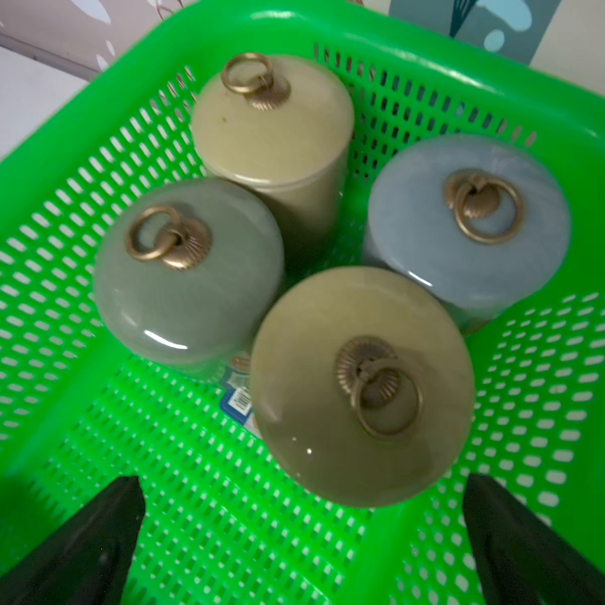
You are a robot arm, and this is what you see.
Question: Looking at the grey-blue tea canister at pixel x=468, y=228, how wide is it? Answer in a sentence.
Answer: To grasp the grey-blue tea canister at pixel x=468, y=228, the gripper must open about 7.8 cm.

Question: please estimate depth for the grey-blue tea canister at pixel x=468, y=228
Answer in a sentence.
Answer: From the lens, the grey-blue tea canister at pixel x=468, y=228 is about 12.9 cm away.

